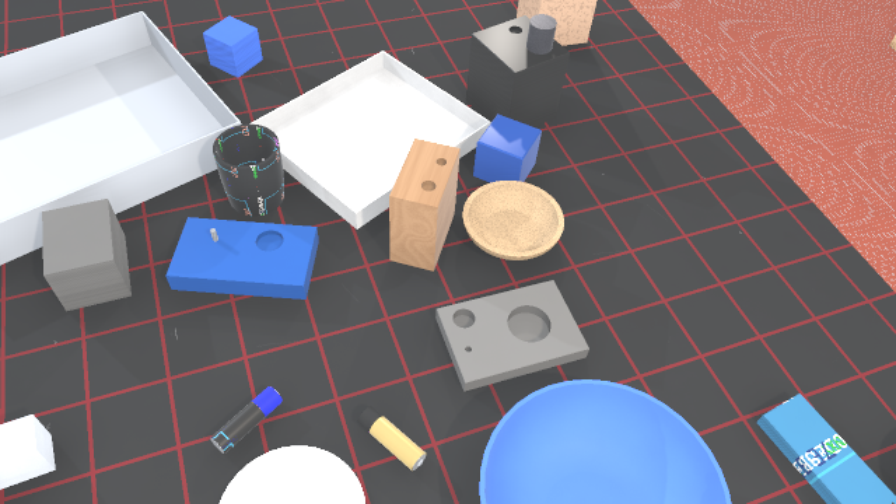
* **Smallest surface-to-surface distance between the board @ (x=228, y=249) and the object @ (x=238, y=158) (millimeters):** 20
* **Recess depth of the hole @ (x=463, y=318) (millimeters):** 9
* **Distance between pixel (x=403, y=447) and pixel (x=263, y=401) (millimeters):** 100
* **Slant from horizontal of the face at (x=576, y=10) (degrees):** 90
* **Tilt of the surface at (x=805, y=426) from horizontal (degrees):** 0
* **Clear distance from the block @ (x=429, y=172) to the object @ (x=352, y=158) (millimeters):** 12
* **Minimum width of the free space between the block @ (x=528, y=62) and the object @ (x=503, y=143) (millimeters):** 17
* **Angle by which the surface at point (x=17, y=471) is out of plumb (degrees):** 0
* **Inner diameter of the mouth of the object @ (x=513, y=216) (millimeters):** 74
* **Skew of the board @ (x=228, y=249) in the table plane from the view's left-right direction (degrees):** 3
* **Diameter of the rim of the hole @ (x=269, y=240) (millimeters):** 21
